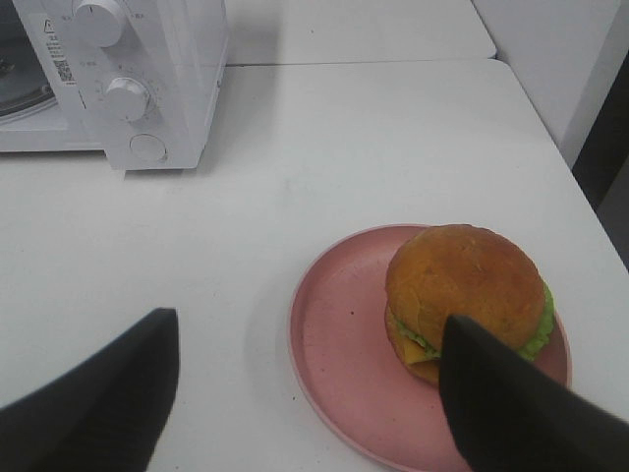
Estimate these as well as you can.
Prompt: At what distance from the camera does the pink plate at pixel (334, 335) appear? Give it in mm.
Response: 380 mm

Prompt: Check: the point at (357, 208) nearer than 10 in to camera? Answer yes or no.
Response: no

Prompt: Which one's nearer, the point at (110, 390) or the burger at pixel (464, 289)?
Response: the point at (110, 390)

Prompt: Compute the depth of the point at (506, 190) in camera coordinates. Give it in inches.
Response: 20 in

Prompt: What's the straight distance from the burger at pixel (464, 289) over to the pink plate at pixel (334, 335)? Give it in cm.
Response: 15 cm

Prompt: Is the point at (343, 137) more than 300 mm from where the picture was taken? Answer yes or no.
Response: yes

